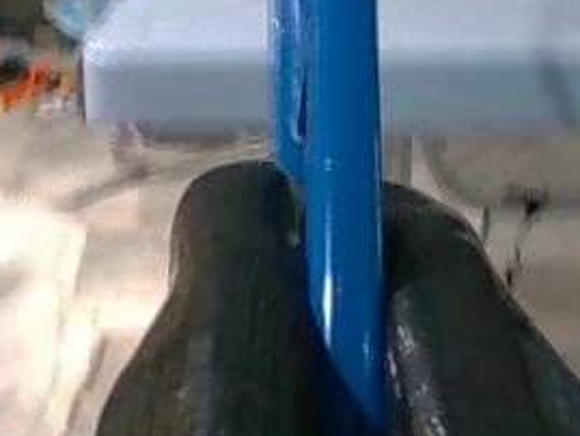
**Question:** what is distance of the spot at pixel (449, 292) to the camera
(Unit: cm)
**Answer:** around 6.8 cm

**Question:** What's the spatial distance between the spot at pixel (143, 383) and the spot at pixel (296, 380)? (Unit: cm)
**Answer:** around 1.1 cm

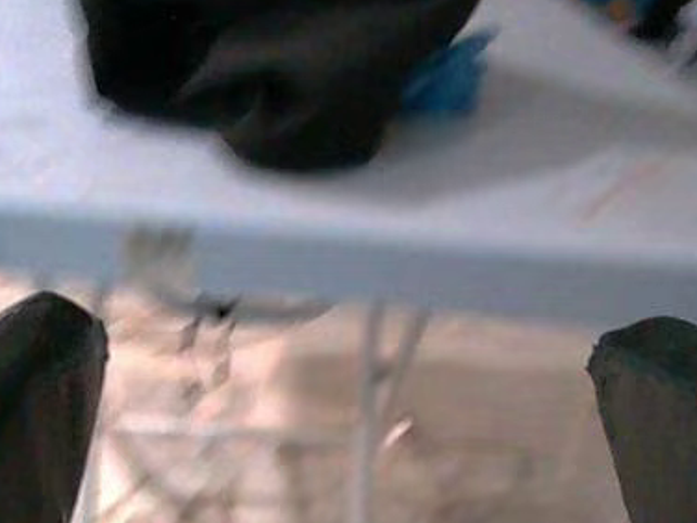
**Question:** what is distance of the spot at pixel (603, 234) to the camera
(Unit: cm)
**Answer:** around 38.6 cm

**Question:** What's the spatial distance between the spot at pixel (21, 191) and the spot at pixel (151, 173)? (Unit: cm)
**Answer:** around 6.8 cm

